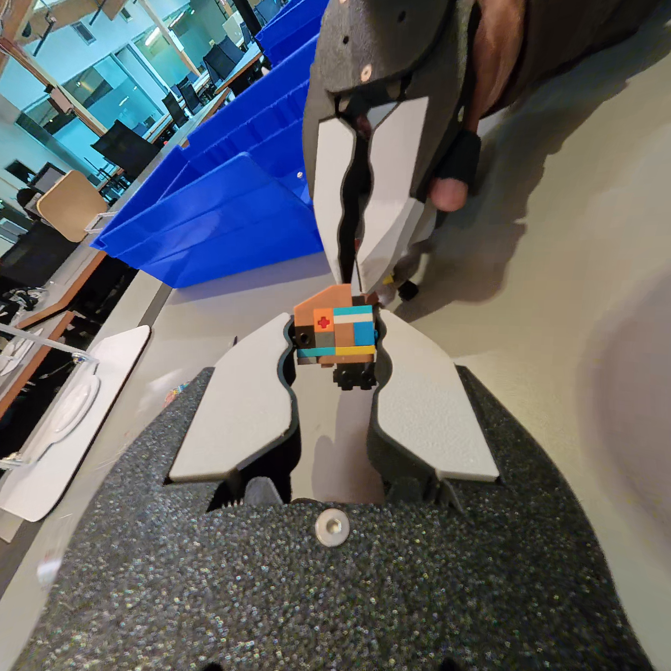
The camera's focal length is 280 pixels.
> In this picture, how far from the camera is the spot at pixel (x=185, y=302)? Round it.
0.37 meters
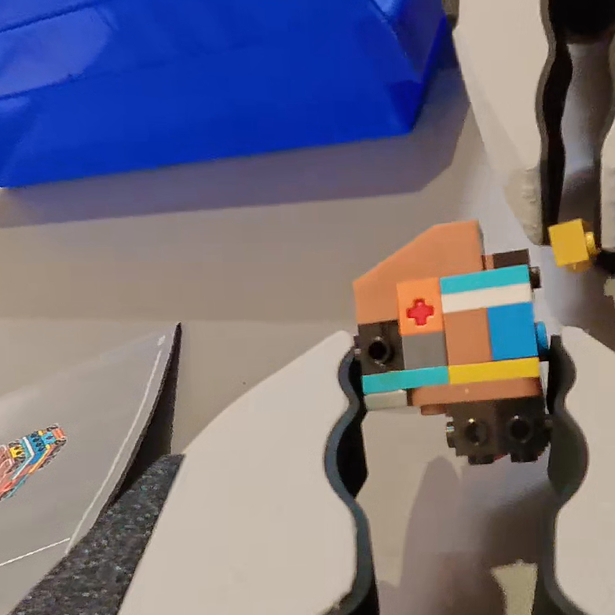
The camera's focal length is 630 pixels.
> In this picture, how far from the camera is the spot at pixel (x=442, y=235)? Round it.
0.11 meters
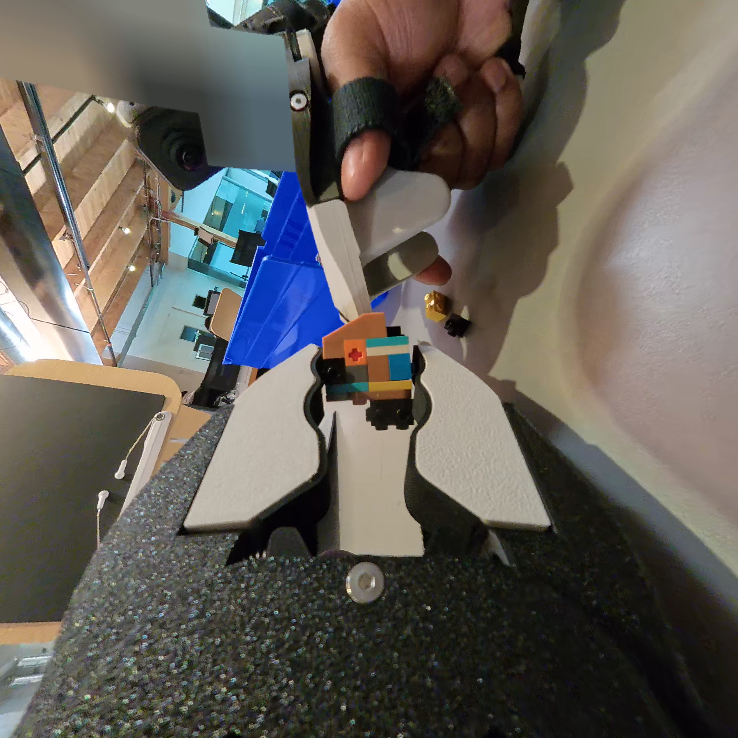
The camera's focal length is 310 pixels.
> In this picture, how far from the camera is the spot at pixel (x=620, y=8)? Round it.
0.14 meters
